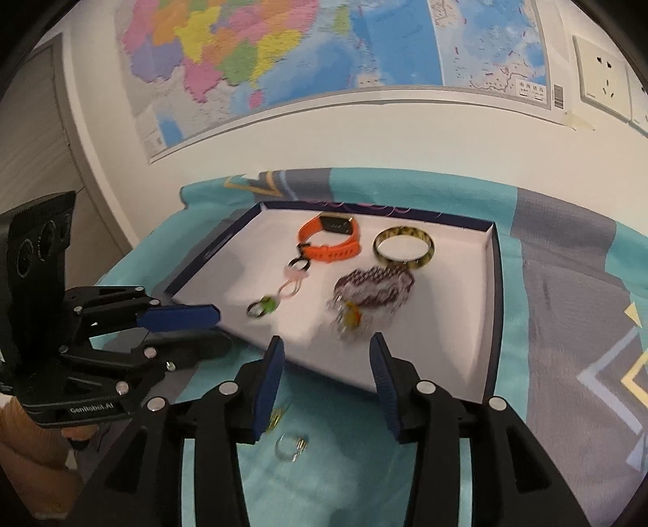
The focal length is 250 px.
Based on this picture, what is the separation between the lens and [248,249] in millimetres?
292

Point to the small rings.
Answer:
(289,446)

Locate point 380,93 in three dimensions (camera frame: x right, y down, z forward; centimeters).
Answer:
(6.6, -22.5, 23.2)

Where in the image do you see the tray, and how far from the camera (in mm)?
(492, 284), 169 mm

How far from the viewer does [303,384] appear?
162 millimetres

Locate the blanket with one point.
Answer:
(567, 308)

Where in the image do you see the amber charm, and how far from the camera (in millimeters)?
[351, 316], 182 millimeters

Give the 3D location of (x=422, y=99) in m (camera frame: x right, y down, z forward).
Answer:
(0.112, -0.209, 0.215)

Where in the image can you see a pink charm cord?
[293, 280]

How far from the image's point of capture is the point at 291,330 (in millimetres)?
197

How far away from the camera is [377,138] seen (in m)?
0.28

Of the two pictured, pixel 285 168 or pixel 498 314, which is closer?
pixel 498 314

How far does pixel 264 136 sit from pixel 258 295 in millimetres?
279

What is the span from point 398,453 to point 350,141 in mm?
342

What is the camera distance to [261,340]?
0.20 meters

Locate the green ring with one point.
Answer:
(263, 307)

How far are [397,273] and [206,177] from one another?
19.27 inches

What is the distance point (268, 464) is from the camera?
12.3 cm

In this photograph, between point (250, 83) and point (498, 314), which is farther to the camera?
point (250, 83)

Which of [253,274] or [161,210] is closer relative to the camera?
[253,274]

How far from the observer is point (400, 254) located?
0.768 feet

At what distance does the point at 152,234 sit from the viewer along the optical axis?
17.39 inches

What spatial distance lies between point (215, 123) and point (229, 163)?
3.57 inches
